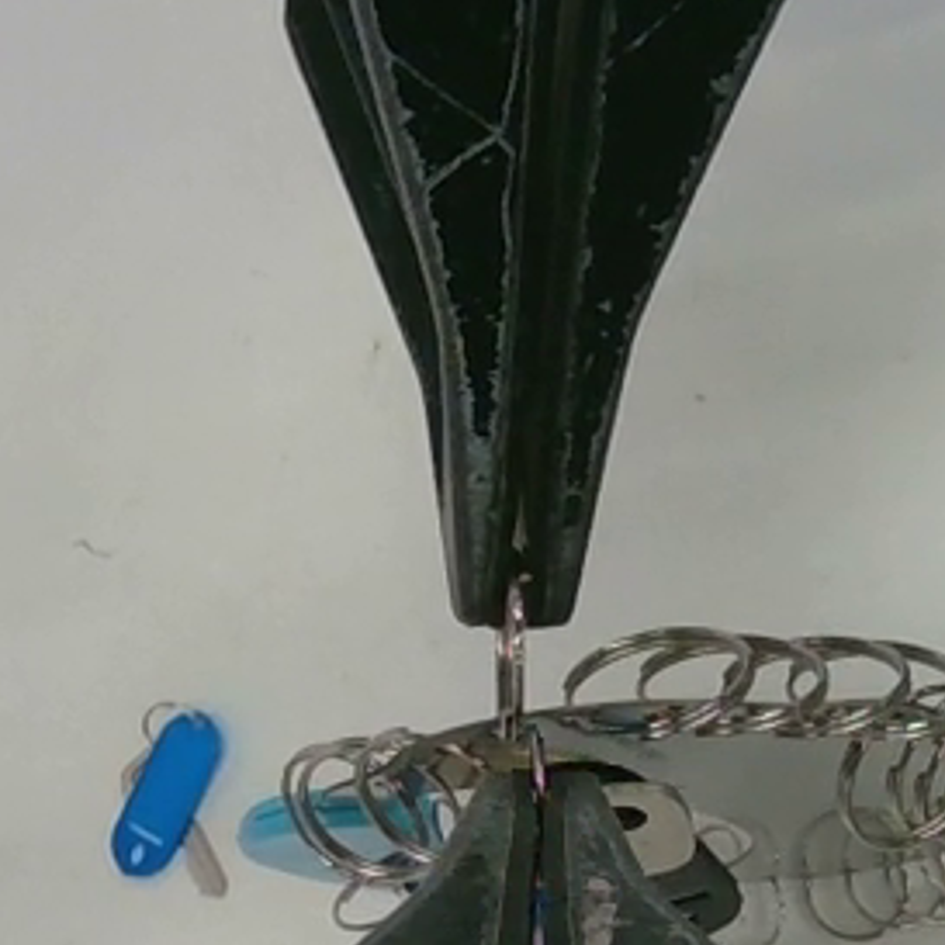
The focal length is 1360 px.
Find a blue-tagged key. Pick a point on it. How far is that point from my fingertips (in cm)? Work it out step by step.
Where the fingertips would meet: pixel (540, 799), depth ≈ 14.9 cm
Blue-tagged key: pixel (167, 784), depth ≈ 37.1 cm
Ahead = object depth - fingertip depth = 37.1 - 14.9 = 22.2 cm
Right of the fingertips ≈ -10.6 cm
Down from the fingertips ≈ 2.5 cm
Total distance = √(ahead² + right² + down²) = √(22.2² + (-10.6)² + 2.5²) = 24.7 cm
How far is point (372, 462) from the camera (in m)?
0.396
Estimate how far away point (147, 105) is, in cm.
49.9
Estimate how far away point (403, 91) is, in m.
0.109
